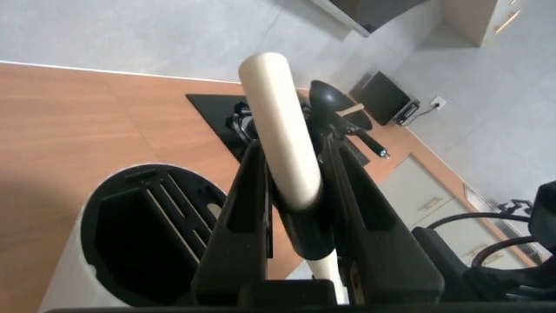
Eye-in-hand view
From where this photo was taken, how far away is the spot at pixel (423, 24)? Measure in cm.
Estimated at 167.0cm.

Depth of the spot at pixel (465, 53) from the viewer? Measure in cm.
The spot at pixel (465, 53) sits about 176.1cm away.

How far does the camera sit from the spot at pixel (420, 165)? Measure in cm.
It's roughly 161.9cm from the lens.

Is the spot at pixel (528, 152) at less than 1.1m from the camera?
No

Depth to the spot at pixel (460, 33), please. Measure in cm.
Somewhere near 176.2cm.

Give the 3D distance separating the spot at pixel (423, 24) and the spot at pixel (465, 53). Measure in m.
Roughly 0.353m.

